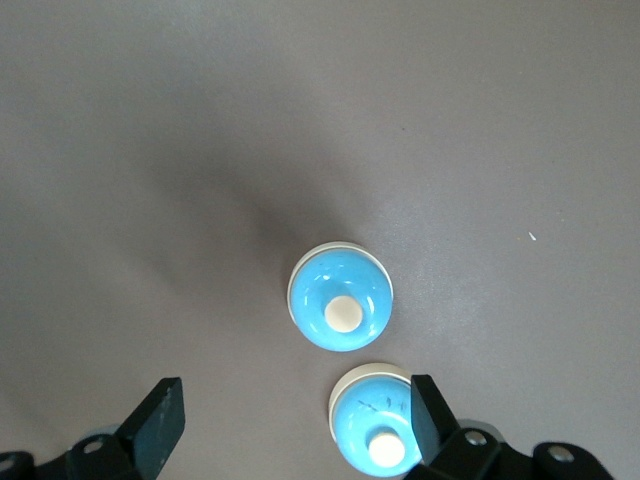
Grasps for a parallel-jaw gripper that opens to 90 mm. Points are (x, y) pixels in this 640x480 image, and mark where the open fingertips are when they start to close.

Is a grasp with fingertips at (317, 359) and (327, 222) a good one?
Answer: Yes

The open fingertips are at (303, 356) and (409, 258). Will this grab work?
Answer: Yes

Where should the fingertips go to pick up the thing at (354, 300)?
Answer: [[269, 301], [406, 284]]

